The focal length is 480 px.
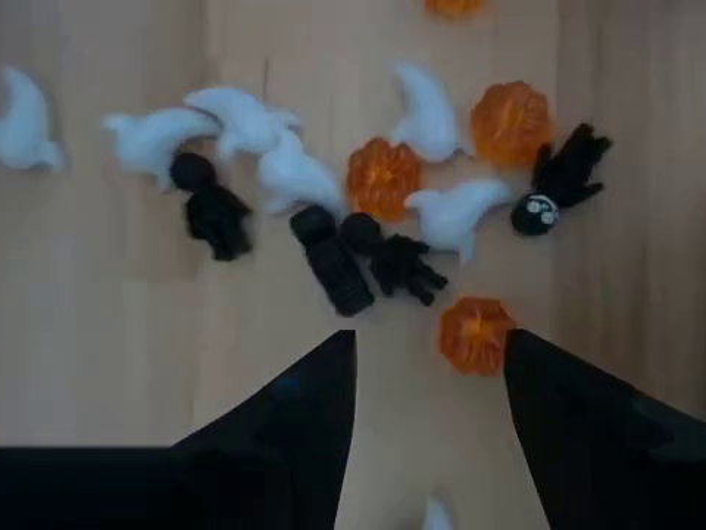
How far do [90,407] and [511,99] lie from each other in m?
0.16

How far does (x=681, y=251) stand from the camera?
0.431 feet

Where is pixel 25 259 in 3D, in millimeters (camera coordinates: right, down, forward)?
(-108, -2, 165)

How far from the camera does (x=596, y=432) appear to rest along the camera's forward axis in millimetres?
66

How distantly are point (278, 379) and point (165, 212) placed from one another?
98 mm

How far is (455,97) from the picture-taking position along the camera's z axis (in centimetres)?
14.4

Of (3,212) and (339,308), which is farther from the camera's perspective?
(3,212)

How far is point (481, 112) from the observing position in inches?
5.47

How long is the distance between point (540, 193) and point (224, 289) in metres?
0.10

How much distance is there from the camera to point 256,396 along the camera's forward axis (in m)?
0.07

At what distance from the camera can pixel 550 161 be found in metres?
0.13

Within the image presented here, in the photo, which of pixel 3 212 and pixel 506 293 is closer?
pixel 506 293

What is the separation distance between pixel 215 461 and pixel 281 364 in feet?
0.36

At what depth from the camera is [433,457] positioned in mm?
140

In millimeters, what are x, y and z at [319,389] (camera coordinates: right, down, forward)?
(-5, 19, 75)

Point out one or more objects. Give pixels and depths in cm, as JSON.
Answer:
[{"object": "Halloween decoration", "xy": [383, 180], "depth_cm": 14.0}]

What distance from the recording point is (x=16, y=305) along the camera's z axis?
0.541 ft

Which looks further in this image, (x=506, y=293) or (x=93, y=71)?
(x=93, y=71)
